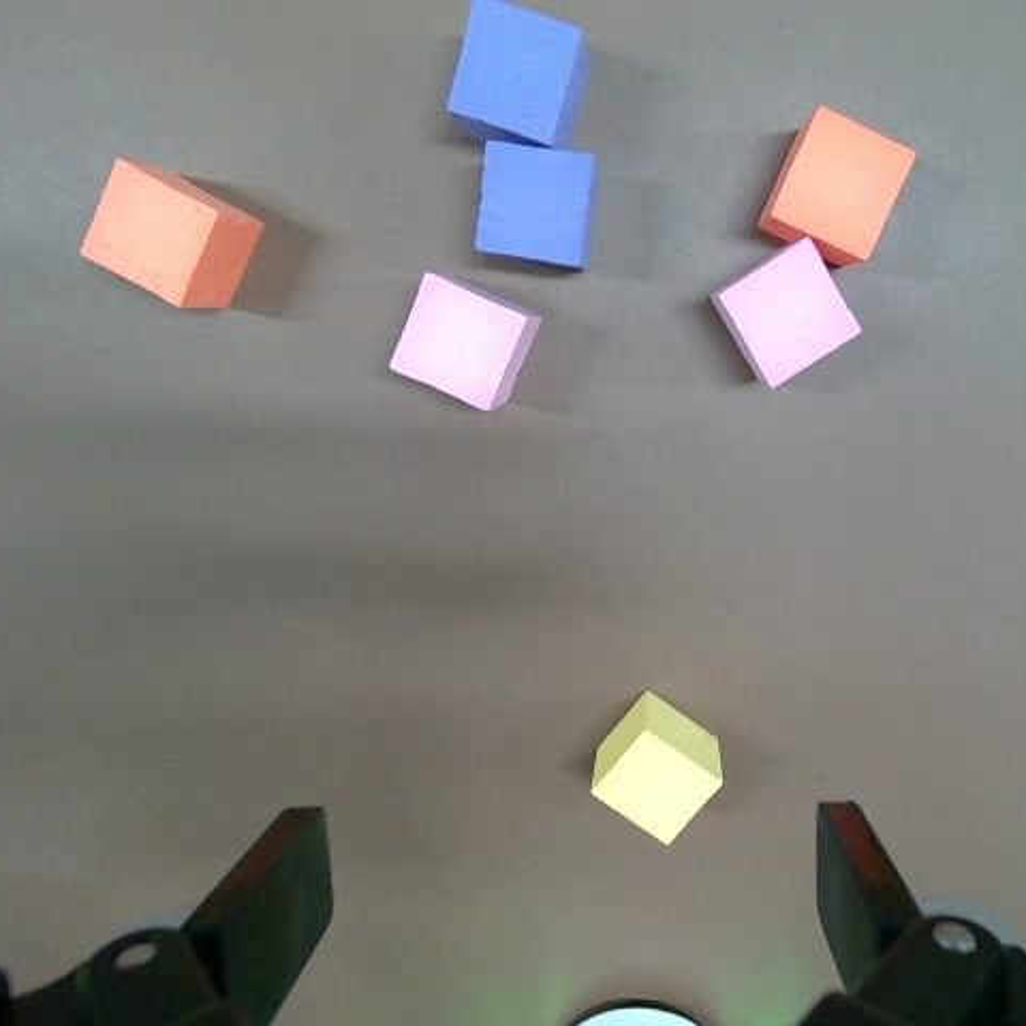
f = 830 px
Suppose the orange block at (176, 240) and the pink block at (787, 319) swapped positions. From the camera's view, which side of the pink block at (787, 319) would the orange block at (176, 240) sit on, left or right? right
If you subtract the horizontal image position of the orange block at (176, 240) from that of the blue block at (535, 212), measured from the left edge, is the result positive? yes
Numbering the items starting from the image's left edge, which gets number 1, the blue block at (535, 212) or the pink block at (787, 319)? the blue block
